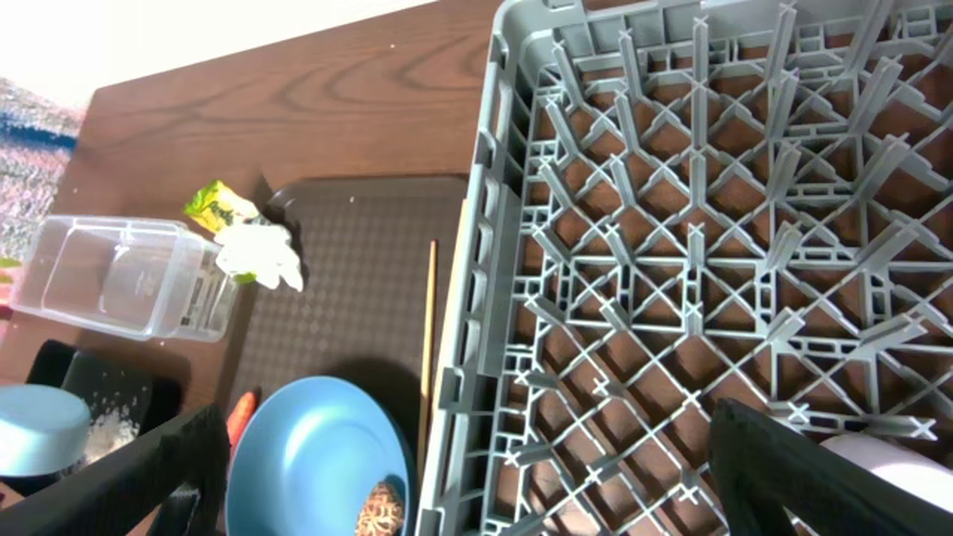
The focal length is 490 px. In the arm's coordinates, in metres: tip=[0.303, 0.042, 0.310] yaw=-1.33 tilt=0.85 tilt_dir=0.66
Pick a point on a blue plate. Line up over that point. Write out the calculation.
Blue plate: pixel (322, 445)
Where the gripper would land: (643, 433)
Error right in the picture ≈ -0.307 m
Error up in the picture ≈ -0.016 m
Picture right, in the arm's axes = (cos(yaw), sin(yaw)) = (cos(-1.33), sin(-1.33)) = (0.238, -0.971)
Picture up, in the arm's axes = (-sin(yaw), cos(yaw)) = (0.971, 0.238)
Move = error right × picture right + error up × picture up = -0.307 × (0.238, -0.971) + (-0.016) × (0.971, 0.238) = (-0.089, 0.294) m
New position = tip + move = (0.303, 0.042) + (-0.089, 0.294) = (0.214, 0.336) m
Length of the move = √((-0.089)² + 0.294²) = 0.307 m
Already lined up (within 0.02 m)? 0.307 ≥ 0.02, so no
